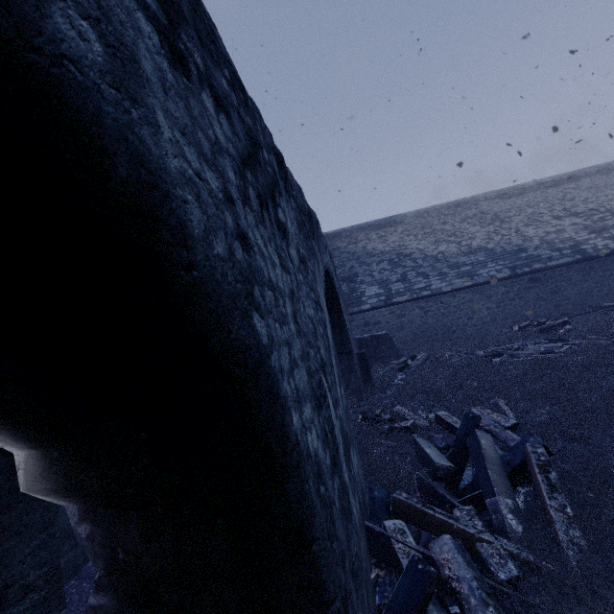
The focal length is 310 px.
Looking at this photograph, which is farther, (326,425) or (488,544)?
(488,544)

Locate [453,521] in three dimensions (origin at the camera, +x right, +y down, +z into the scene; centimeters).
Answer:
(132, 194, 278)

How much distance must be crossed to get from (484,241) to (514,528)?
17708 millimetres

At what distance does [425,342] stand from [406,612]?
14257 millimetres

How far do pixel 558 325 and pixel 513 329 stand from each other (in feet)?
4.94

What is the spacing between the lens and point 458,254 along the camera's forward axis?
55.8 feet

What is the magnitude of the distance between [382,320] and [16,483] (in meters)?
14.3

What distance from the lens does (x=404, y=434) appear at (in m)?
5.31

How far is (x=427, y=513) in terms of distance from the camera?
2.90 metres

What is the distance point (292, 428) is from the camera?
1.11 metres

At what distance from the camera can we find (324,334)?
3.39 metres

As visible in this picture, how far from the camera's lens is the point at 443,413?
16.8 ft

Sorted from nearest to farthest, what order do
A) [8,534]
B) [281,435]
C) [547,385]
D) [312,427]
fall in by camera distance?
[281,435]
[312,427]
[8,534]
[547,385]

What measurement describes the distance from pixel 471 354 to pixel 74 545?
1235cm

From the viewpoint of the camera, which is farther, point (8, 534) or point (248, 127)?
point (8, 534)

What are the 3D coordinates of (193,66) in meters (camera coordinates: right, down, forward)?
(-0.40, -0.84, 1.08)

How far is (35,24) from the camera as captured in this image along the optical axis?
0.43 m

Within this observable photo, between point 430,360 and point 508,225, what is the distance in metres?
11.7

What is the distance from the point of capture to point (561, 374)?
6262mm

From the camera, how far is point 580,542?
2.44m

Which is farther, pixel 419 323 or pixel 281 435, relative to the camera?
pixel 419 323

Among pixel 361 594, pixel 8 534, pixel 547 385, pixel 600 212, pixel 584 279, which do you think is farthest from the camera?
pixel 600 212

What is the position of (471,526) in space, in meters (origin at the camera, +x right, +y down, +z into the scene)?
(1.48, 1.97, 2.76)
